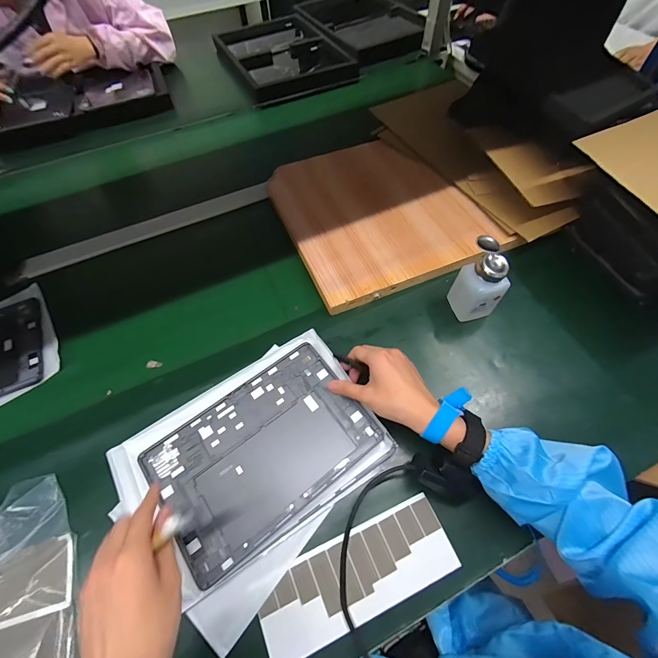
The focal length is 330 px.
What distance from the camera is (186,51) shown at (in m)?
2.15

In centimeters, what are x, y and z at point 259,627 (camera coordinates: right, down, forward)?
(-7.2, 31.1, 34.7)

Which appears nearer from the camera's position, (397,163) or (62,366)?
(62,366)

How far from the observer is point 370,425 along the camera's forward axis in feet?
1.39

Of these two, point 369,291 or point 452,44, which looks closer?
point 369,291

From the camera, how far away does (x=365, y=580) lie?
36.3 centimetres

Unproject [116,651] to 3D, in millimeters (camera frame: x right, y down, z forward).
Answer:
(-150, 228, 235)

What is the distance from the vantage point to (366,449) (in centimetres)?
41.3

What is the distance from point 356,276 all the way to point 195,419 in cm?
31.1

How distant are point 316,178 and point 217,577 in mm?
641

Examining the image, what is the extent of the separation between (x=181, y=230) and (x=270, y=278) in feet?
0.99

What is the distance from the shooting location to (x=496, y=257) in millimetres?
437

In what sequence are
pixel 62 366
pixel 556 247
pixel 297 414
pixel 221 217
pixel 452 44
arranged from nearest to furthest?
pixel 297 414 → pixel 62 366 → pixel 556 247 → pixel 221 217 → pixel 452 44

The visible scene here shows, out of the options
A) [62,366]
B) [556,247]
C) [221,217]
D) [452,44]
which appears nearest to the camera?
[62,366]

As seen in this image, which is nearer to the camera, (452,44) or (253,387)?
(253,387)

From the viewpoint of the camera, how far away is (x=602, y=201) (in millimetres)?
510

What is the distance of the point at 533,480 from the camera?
12.84 inches

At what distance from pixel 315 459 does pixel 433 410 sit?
15.5cm

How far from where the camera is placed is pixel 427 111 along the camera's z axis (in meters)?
0.90

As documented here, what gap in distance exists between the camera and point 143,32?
2.928 feet

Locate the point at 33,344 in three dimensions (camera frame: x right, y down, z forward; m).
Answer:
(-0.463, 0.024, 0.521)

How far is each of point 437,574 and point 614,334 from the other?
0.45 m

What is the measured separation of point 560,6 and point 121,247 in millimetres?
1144
